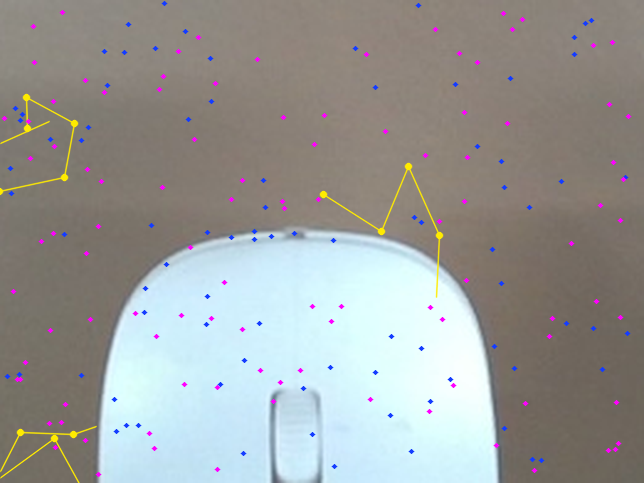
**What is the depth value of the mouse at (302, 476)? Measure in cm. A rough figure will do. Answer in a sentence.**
Looking through the camera, the mouse at (302, 476) is about 13 centimetres away.

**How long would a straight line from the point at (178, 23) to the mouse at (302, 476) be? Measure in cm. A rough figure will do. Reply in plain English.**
Straight-line distance, the point at (178, 23) to the mouse at (302, 476): 12 centimetres.

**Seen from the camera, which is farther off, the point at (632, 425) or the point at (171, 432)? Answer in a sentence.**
Comparing the point at (632, 425) with the point at (171, 432), the object at greater depth is the point at (632, 425).

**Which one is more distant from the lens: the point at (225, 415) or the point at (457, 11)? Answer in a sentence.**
In terms of distance to the camera, between the point at (225, 415) and the point at (457, 11) the larger belongs to the point at (457, 11).

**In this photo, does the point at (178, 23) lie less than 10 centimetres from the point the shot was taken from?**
no

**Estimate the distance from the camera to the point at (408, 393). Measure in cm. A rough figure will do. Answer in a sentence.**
Looking through the camera, the point at (408, 393) is about 13 centimetres away.

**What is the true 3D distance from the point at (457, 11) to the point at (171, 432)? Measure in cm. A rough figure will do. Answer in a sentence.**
distance from the point at (457, 11) to the point at (171, 432) is roughly 12 centimetres

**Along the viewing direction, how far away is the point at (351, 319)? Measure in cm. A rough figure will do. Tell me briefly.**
The depth of the point at (351, 319) is 13 centimetres.

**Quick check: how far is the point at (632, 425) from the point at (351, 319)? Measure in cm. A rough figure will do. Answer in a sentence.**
Going straight from the point at (632, 425) to the point at (351, 319) covers 12 centimetres.

